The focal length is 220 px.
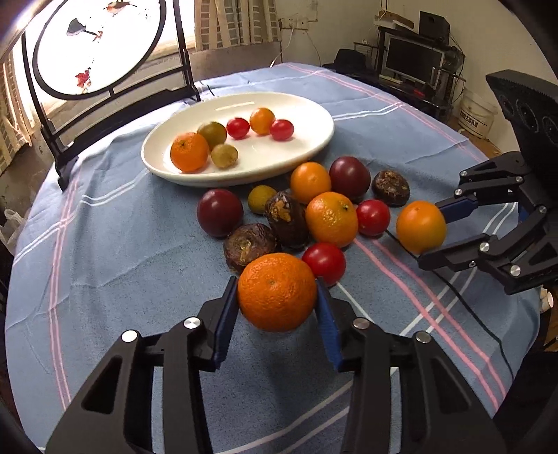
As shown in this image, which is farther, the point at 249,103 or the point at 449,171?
the point at 249,103

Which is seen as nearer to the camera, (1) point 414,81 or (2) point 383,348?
(2) point 383,348

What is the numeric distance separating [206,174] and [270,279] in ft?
0.376

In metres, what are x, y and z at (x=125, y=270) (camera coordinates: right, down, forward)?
(-0.135, 0.036, 0.156)

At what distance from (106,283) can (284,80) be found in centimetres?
61.0

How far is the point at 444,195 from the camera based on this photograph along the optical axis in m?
0.195

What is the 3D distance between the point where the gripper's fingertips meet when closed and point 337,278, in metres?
0.041

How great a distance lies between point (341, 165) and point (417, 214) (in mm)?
88

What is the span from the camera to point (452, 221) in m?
0.128

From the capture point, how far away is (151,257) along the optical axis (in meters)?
0.164

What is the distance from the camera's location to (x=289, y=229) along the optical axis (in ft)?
0.466

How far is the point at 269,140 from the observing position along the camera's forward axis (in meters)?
0.262

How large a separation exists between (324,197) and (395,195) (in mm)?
86

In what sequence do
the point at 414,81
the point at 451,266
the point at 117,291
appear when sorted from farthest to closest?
the point at 414,81 > the point at 117,291 > the point at 451,266

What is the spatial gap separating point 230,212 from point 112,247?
133 millimetres

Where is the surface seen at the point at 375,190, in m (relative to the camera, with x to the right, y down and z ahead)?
(0.100, -0.039, 0.197)

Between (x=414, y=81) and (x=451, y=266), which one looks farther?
(x=414, y=81)

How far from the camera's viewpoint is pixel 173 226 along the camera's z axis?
188mm

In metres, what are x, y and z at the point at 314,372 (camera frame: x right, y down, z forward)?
(0.024, 0.087, 0.108)

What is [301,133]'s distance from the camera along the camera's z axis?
270 millimetres

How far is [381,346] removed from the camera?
0.062 metres

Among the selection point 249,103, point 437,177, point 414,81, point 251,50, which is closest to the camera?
point 437,177

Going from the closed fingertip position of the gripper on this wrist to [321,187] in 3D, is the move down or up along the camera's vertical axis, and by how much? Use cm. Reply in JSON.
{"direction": "up", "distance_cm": 7.1}

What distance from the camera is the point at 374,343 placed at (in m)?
0.064

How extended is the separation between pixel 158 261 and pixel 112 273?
0.053 m

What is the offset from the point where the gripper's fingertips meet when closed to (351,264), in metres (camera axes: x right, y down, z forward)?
(0.058, -0.008, 0.025)

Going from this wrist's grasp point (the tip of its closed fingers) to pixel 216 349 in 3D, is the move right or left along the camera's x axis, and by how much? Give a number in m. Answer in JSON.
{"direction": "left", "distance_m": 0.022}
